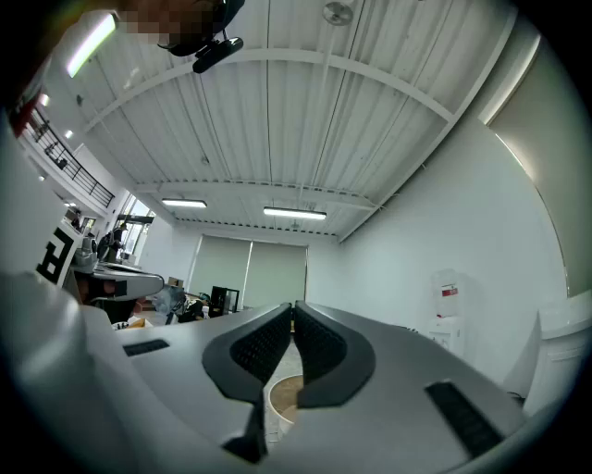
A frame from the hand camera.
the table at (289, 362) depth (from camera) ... 1.78 m
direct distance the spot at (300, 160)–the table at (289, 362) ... 3.15 m
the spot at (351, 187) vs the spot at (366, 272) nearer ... the spot at (351, 187)
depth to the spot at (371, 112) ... 1.13 m
